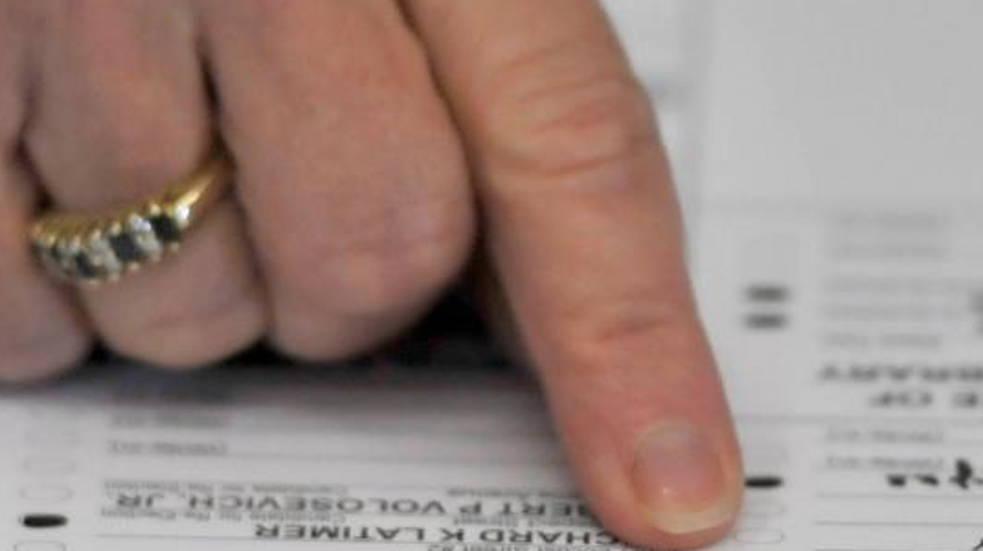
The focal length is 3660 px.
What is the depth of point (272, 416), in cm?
36.2
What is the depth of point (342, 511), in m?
0.35
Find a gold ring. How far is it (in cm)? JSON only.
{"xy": [129, 228], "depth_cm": 35.0}
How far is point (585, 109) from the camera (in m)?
0.35
